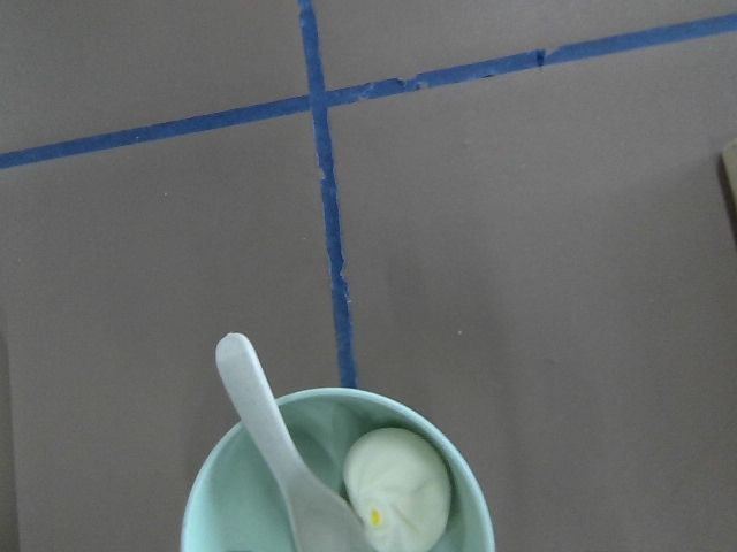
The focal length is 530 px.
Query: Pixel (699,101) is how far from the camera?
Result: approximately 0.285 m
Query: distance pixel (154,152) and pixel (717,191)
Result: approximately 0.320 m
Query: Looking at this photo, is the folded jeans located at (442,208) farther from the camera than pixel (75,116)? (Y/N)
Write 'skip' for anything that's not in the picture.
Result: skip
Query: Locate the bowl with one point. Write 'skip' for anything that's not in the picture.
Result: (206,497)
